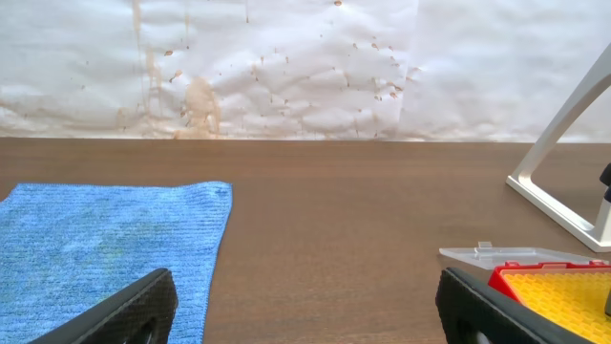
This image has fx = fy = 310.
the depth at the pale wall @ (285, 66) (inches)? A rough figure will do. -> 22 in from the camera.
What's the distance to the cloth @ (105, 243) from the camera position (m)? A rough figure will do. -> About 0.34 m.
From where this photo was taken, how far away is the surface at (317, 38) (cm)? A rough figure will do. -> 55 cm or so.
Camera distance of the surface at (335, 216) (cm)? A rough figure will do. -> Somewhere near 41 cm.
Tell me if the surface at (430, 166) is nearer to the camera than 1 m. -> yes
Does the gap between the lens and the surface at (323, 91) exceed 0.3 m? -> yes
